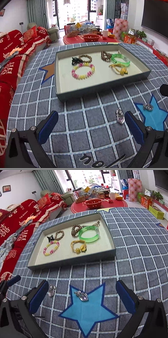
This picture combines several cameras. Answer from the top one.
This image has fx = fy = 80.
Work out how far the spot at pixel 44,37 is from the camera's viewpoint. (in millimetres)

1549 millimetres or so.

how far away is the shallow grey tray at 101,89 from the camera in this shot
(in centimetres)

The camera is 17.8 centimetres from the shallow grey tray at 101,89.

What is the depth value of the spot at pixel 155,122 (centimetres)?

Looks like 11.6 centimetres.

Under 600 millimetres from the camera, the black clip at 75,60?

yes

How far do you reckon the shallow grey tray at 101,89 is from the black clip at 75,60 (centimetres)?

My estimate is 14.0 centimetres.

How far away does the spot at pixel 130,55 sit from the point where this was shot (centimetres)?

Close to 28.0 centimetres.

